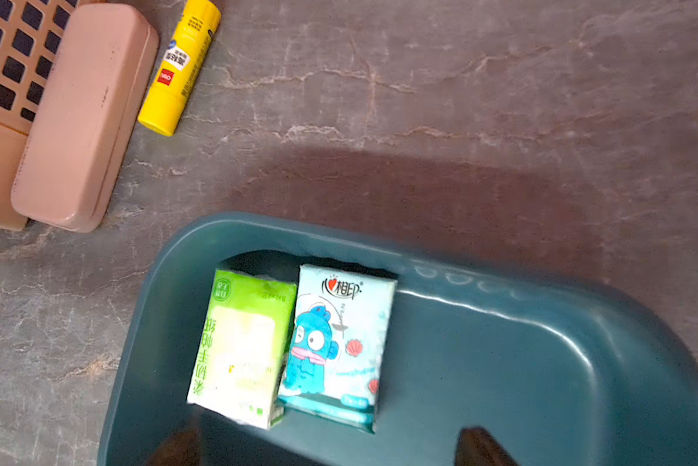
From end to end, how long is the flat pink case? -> 16.2 centimeters
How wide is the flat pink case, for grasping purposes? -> 7.1 centimeters
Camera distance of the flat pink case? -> 29.0 centimeters
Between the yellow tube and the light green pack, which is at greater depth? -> The yellow tube
